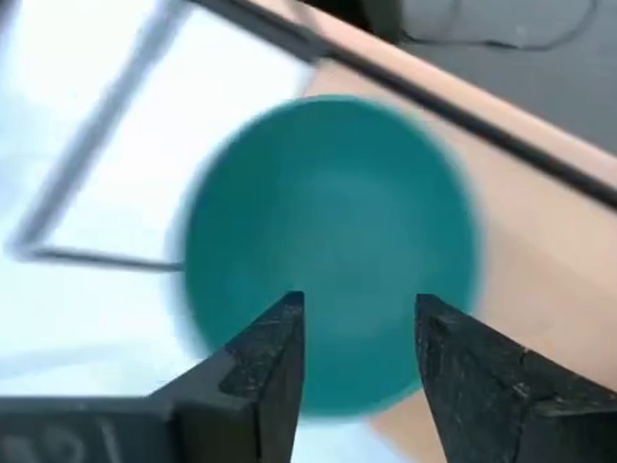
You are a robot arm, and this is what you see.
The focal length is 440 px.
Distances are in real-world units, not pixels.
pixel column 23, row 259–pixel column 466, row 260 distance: 48.4 cm
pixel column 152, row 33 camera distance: 48.9 cm
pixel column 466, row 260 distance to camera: 25.0 cm
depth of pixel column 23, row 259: 49.9 cm
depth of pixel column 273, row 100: 40.6 cm
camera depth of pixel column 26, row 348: 47.1 cm
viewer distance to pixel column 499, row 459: 6.3 cm
